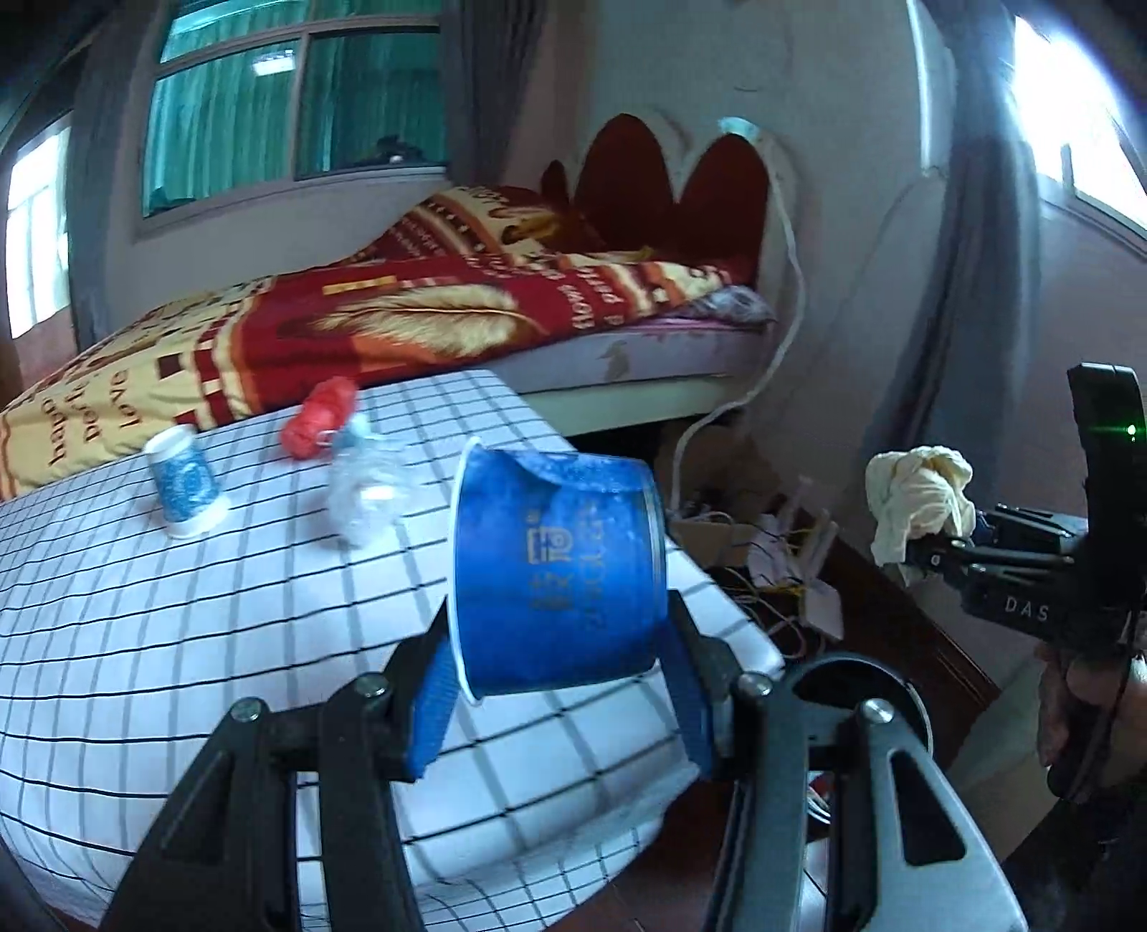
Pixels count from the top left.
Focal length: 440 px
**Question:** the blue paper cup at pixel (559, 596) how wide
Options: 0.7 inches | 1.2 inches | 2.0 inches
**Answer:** 2.0 inches

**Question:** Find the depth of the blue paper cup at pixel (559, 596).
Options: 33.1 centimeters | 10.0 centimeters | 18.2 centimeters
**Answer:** 10.0 centimeters

